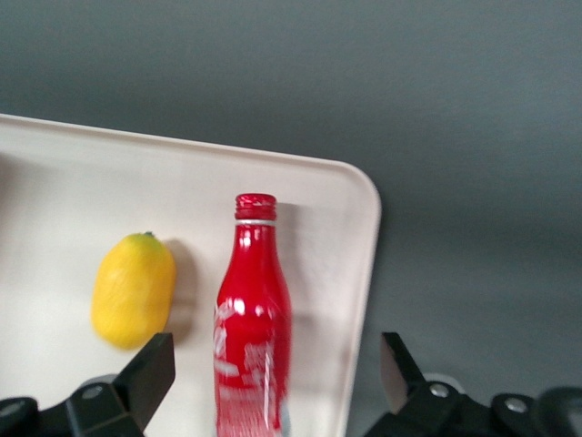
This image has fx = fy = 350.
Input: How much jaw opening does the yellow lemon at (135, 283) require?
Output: It measures about 51 mm.
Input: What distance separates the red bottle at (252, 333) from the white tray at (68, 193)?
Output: Best guess: 210 mm.
